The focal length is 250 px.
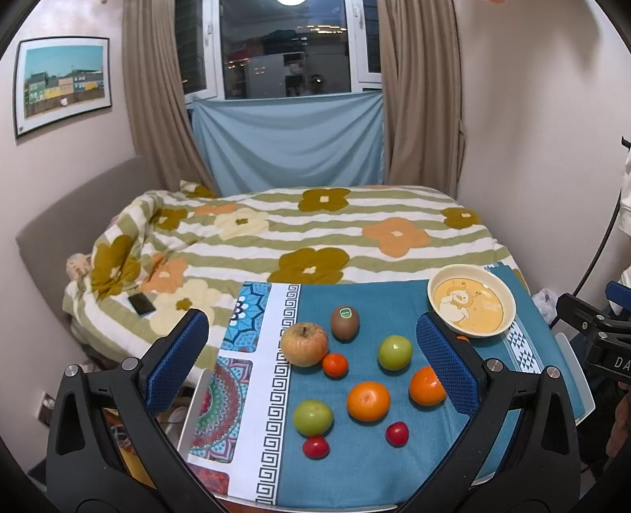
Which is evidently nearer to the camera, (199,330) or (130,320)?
(199,330)

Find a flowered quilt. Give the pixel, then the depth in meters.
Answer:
(315,236), 1.029 meters

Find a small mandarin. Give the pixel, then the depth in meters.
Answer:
(335,364), 0.339 meters

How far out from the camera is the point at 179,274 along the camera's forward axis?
2.890ft

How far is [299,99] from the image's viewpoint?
1357mm

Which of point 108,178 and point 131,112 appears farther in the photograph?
point 131,112

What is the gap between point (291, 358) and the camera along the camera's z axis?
341 mm

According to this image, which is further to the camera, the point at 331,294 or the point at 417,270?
the point at 417,270

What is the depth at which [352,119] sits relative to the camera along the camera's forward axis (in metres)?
1.443

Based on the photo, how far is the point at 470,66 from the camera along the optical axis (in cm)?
91.1

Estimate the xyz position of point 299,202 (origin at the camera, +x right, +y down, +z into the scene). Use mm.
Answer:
(-87, -285, 1291)

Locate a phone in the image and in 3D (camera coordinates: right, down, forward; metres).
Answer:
(142, 304), at (-0.627, 0.186, 0.722)

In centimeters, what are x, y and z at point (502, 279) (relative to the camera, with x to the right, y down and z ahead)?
(45.2, 6.4, 46.7)

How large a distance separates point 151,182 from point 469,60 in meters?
2.251

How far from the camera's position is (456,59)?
0.966m

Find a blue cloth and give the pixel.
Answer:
(355, 468)

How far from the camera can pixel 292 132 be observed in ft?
4.885

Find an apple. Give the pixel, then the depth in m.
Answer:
[303, 343], 0.339 m

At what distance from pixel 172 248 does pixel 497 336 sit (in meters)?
1.195

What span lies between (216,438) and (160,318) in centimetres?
55.6

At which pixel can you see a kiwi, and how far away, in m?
[344,322], 0.398 m

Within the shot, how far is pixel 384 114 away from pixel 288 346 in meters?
1.504

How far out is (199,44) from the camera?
1.052 meters
